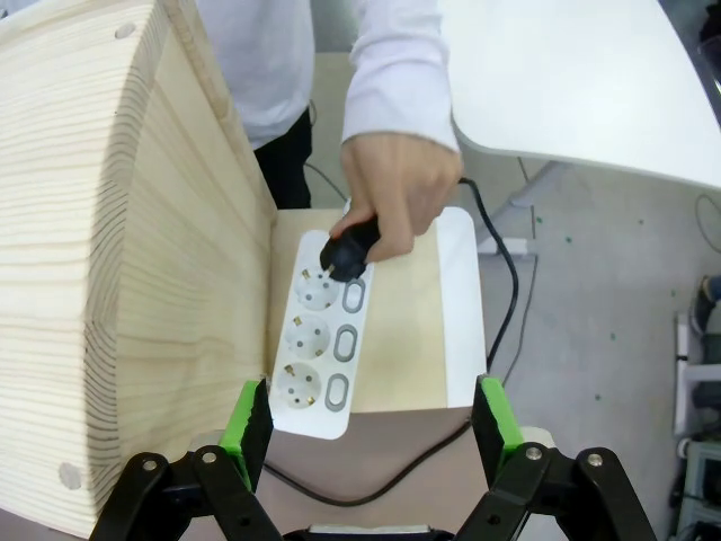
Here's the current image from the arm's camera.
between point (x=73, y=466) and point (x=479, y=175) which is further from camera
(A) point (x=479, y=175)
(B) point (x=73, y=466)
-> A
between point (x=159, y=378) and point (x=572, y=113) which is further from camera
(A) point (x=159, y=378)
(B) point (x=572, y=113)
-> B
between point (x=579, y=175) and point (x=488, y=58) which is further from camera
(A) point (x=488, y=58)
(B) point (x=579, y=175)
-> B
